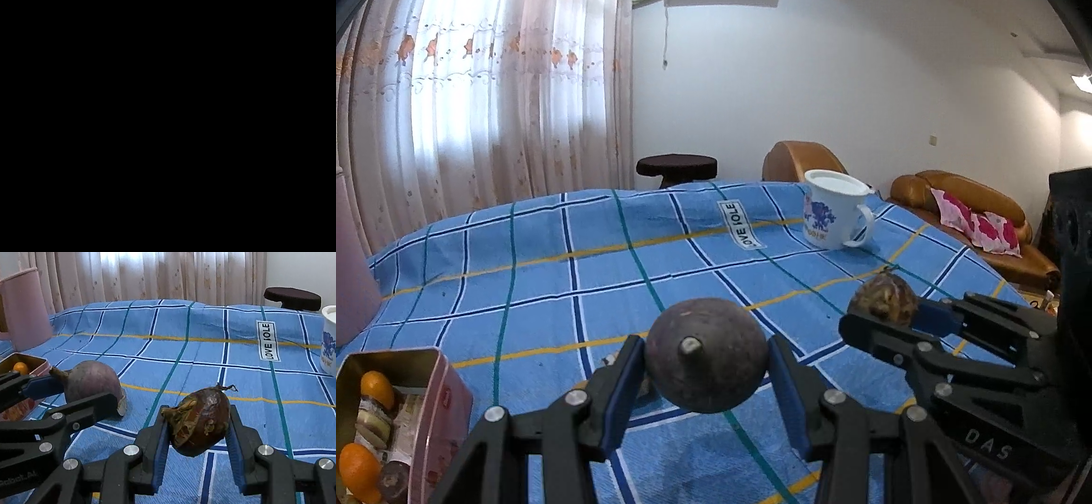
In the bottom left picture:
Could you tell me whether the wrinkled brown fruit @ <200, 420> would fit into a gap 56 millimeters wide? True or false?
True.
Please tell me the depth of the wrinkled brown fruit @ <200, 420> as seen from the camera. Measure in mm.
93 millimeters.
